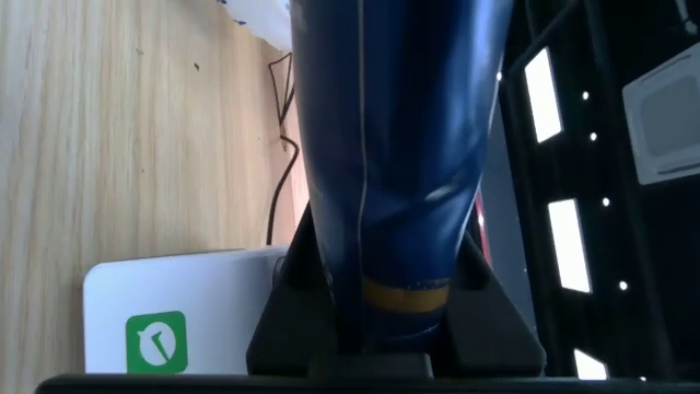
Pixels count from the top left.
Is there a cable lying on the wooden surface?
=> Yes, a thin dark cable is lying on it.
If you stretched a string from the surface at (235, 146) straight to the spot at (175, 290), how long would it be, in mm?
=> 186 millimeters
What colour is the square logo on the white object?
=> Green
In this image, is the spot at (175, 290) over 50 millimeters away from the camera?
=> Yes
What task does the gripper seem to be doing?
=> Holding or moving an object
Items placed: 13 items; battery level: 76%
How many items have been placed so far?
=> 13 items have been placed so far.
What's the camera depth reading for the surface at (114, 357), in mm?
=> 96 millimeters
